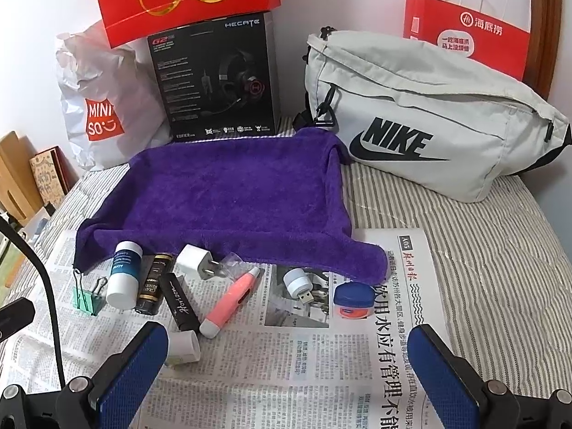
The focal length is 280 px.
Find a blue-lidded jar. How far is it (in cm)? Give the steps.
Pixel: (354, 299)
Opposite edges: (333, 297), (374, 303)
Apparent span = √((374 - 333)² + (303 - 297)²) = 41 px
Physical span ≈ 3.7 cm
Distance from the camera = focal length × physical span / apparent span = 280 × 3.7 / 41 = 25.3 cm
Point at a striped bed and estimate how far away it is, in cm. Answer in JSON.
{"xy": [511, 280], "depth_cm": 25.8}
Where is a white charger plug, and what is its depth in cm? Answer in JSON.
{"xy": [195, 262], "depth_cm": 28.2}
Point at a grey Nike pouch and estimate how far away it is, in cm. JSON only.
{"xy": [433, 115], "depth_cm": 30.0}
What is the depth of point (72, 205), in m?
0.423
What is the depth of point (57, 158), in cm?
63.3
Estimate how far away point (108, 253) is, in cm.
32.4
